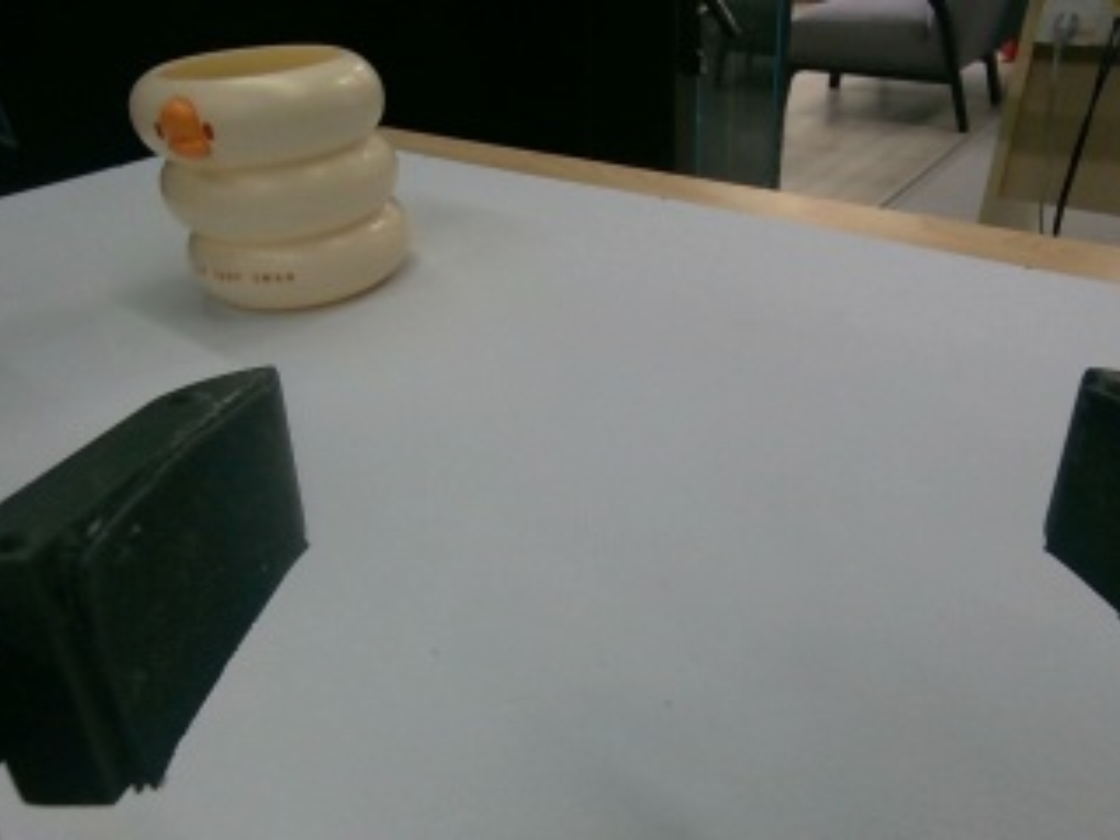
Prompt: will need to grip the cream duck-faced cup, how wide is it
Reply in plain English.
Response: Around 9.7 centimetres across.

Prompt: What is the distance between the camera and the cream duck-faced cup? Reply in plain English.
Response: Depth: 29.6 centimetres.

